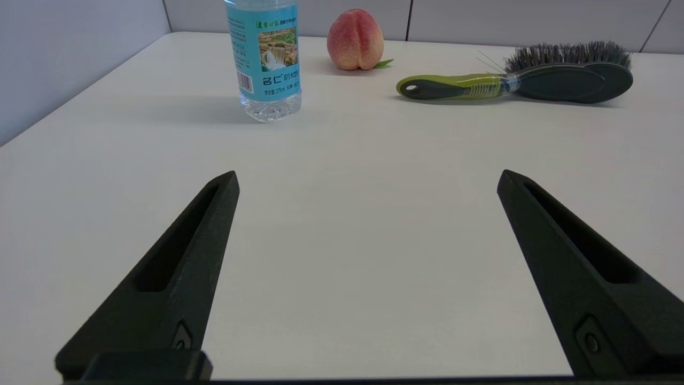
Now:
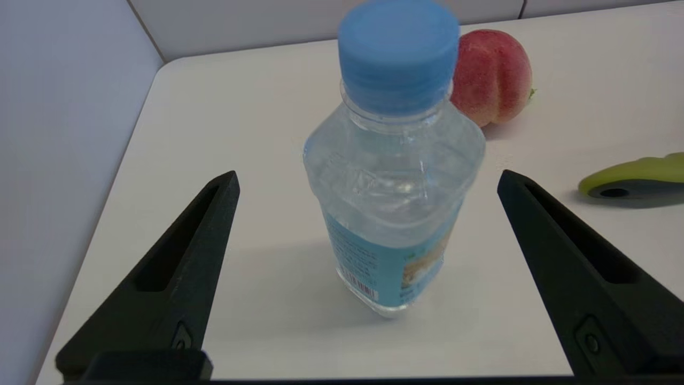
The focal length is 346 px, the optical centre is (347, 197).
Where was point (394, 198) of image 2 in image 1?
out of view
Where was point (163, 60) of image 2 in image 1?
[171, 30]
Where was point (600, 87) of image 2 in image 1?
[438, 66]
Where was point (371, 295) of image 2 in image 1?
[249, 87]
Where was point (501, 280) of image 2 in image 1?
[336, 117]
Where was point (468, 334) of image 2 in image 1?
[306, 131]
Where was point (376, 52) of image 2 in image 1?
out of view
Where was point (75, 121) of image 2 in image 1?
[106, 21]
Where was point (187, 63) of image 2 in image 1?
[185, 33]
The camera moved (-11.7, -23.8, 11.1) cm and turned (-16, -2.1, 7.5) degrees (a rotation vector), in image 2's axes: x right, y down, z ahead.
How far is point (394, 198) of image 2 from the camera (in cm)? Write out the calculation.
Same point in image 1: out of view, so can't triangulate
Depth by eye ≈ 11.8 cm
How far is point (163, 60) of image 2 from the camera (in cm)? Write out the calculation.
Same point in image 1: (171, 30)
Lens distortion: small
With the camera's turn undone = (171, 30) rotated by (16, 2.1, -7.5) degrees = (125, -75)
Parallax in y = -75 - 60 = -135 px
Pixels from centre = -75 - 197 = -272 px
Depth = (focal length × move down - pixels from centre × move ahead) / parallax = (346 × (-23.8) - (-272) × 11.1) / (-135) = (-8234.8 - (-3019.2)) / (-135) = -5215.6 / (-135) = 38.6 cm
